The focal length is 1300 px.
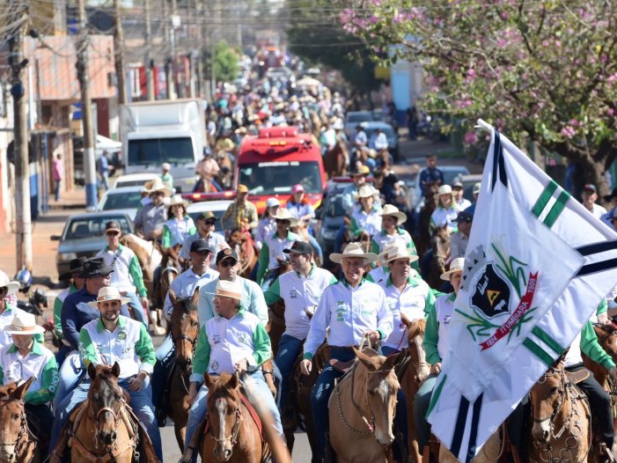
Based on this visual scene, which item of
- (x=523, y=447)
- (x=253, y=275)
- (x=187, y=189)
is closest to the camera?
(x=523, y=447)

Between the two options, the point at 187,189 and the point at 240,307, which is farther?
the point at 187,189

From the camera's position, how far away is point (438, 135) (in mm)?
64535

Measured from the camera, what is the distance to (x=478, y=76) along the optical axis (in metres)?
22.1

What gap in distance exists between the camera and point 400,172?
47.1 meters

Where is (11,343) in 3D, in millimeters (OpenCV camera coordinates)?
(-2676, 1012, 11777)

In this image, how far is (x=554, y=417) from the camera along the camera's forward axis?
990 cm

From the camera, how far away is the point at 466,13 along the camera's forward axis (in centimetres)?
2218

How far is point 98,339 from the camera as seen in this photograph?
36.6ft

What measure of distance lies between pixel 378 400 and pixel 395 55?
1315 cm

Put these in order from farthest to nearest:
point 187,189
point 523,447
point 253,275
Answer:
point 187,189 > point 253,275 > point 523,447

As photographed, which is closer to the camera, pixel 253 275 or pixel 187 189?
pixel 253 275

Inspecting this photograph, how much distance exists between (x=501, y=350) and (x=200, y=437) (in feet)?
9.74

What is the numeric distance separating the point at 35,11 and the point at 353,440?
103ft

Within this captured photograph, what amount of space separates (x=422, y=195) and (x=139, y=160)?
39.9ft

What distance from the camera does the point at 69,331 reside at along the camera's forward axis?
12.1 m

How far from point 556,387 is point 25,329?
15.2 ft

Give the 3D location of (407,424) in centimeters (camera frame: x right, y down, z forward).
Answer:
(88, 171, 1153)

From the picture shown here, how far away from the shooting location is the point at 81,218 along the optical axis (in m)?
26.2

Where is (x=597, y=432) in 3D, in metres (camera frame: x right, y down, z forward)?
(2.38, 1.66, 10.73)

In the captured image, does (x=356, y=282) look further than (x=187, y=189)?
No

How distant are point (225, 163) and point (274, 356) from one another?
949 inches

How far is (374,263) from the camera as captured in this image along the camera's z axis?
1839 centimetres
